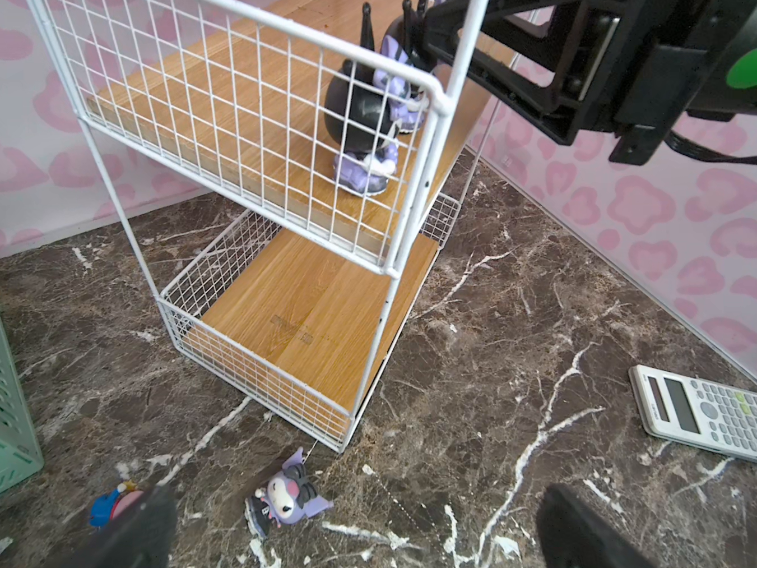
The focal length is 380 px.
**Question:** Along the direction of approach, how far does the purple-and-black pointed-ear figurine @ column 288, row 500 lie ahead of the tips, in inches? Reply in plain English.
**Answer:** Depth-wise, along the approach, the purple-and-black pointed-ear figurine @ column 288, row 500 lies in front of the fingers by 5.2 in.

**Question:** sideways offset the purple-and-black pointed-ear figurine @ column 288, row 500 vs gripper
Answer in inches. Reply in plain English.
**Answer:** To line the gripper up with the purple-and-black pointed-ear figurine @ column 288, row 500, it needs to move 2.0 in to the left.

